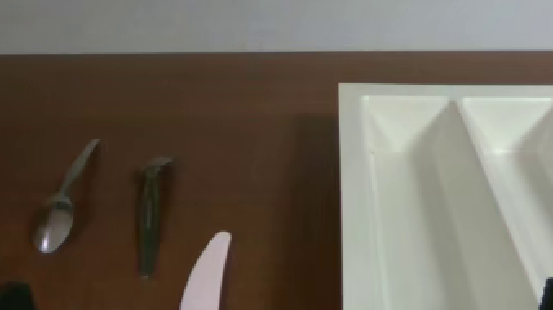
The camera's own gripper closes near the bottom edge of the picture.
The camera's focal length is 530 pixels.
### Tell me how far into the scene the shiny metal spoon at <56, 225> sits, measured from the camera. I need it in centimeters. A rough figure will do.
36

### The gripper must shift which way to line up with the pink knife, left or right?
left

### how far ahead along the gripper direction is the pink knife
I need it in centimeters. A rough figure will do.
16

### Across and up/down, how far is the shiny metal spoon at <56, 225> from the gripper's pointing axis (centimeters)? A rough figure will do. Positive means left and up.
16, -15

